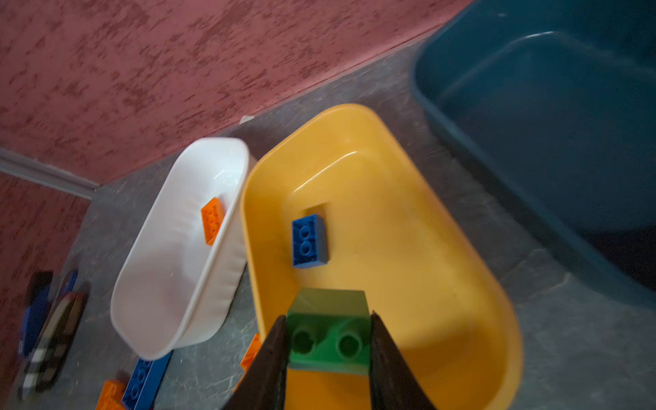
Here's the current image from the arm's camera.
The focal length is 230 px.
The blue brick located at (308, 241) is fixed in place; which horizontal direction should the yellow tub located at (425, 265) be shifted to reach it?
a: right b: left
b: left
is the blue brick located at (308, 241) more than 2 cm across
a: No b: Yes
b: Yes
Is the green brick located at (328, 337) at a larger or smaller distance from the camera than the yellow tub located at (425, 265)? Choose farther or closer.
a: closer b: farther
a: closer
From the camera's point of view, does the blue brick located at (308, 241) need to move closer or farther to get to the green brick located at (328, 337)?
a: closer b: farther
a: closer
